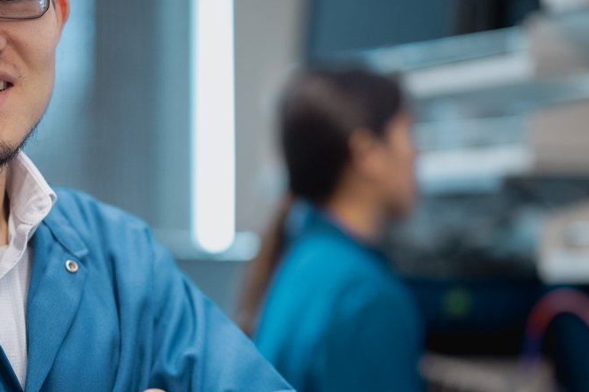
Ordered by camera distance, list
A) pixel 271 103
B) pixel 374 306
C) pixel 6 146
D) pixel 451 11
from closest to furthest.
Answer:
pixel 6 146 → pixel 374 306 → pixel 451 11 → pixel 271 103

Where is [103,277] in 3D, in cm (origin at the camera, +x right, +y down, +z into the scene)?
(-21, 9, 117)

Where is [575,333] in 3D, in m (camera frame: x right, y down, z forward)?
(0.67, 0.33, 2.63)

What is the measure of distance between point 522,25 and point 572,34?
14.4 inches

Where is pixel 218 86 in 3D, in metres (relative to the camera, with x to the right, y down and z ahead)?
(-0.22, -0.32, 3.18)

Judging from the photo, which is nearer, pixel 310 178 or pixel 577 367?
pixel 310 178

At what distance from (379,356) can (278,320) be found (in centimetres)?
19

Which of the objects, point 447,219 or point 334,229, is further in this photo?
point 447,219

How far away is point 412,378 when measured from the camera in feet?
5.94

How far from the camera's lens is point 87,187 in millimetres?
3037

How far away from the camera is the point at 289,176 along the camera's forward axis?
2.07 metres

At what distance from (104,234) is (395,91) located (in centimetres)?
94

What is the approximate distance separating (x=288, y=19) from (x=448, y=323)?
108cm

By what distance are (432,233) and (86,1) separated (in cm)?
116

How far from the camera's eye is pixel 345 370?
1744 mm

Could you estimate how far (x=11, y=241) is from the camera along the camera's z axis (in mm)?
1115

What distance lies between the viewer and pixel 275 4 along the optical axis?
319 cm

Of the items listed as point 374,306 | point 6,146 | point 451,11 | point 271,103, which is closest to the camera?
point 6,146

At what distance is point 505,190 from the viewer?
9.46 ft

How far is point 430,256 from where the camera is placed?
285cm

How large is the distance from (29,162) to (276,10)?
6.86 feet

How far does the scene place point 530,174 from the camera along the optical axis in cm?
228

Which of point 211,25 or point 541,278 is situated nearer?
point 541,278
